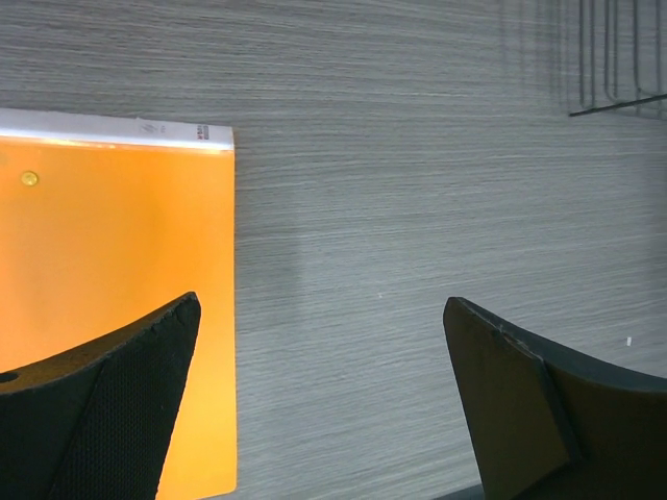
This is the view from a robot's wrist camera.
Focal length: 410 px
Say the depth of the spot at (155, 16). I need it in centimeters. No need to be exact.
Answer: 26
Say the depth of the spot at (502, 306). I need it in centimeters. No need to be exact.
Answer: 35
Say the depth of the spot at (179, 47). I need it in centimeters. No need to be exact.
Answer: 26
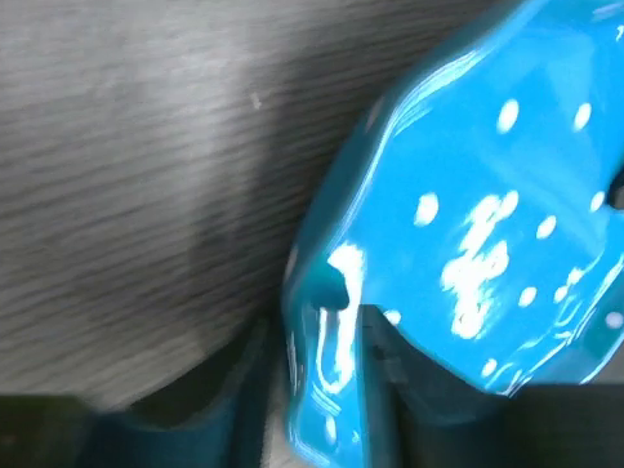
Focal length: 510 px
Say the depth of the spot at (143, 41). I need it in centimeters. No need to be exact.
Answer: 11
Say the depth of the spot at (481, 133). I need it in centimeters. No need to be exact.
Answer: 15
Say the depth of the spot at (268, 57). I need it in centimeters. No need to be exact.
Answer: 13
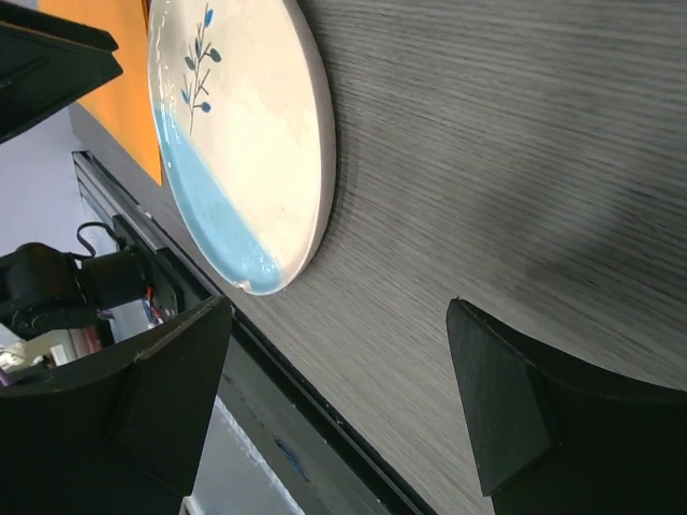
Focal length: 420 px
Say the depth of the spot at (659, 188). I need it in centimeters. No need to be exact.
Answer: 11
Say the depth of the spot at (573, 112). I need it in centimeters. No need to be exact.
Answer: 12
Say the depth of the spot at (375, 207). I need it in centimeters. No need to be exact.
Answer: 20
